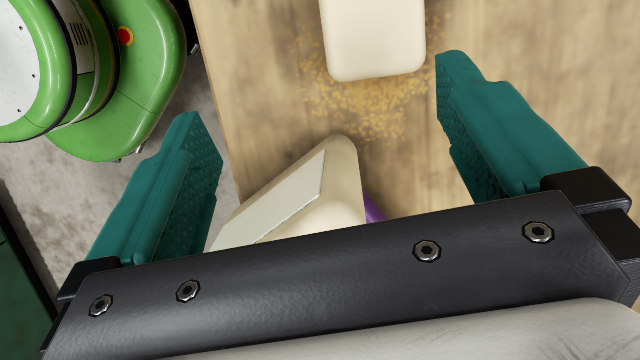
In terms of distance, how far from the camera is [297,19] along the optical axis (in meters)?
0.300

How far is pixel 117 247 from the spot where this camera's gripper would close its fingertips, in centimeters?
8.9

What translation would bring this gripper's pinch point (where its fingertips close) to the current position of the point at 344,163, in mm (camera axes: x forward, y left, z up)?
(112, -18, -16)

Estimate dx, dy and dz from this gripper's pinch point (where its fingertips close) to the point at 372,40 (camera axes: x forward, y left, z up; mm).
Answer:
(104, -37, 70)

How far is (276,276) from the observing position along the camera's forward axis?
2.54 inches

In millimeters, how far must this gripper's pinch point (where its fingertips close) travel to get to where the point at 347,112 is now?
181

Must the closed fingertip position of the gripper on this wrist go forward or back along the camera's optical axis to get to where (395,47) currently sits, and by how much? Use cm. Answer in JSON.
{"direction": "forward", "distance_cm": 10.5}

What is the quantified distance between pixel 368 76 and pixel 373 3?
0.158ft

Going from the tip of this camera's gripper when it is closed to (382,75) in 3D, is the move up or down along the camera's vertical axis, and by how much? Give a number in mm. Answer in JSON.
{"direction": "up", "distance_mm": 49}

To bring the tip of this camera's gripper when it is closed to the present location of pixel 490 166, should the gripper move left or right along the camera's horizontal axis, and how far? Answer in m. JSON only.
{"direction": "right", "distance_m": 0.043}

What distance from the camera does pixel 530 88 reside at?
12.27 inches

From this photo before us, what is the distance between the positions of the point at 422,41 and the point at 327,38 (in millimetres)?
66

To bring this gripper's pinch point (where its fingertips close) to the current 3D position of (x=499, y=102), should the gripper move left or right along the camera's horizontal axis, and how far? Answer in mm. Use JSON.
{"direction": "right", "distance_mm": 51}

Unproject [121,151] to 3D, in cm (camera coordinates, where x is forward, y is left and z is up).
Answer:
(105.0, 57.2, 8.2)

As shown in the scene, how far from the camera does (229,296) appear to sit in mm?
64

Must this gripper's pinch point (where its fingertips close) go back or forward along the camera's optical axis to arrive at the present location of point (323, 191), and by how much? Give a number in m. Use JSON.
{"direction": "forward", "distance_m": 0.070}

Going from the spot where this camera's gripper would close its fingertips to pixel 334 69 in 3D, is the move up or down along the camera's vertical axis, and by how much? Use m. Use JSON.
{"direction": "up", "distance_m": 0.053}

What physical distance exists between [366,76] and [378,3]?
0.048 meters

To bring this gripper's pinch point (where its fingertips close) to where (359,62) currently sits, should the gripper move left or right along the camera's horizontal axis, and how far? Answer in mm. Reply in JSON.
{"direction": "right", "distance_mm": 29}

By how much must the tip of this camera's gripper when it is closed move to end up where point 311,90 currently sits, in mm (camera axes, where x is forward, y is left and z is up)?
(171, 7, 51)
